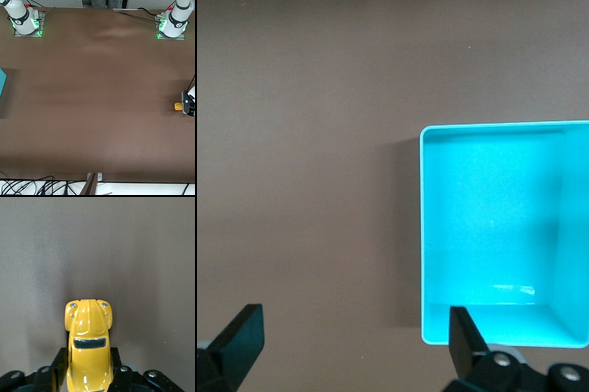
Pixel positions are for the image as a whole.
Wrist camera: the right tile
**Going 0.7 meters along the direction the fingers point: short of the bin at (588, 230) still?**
No

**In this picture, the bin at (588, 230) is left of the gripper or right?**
I'd say right.

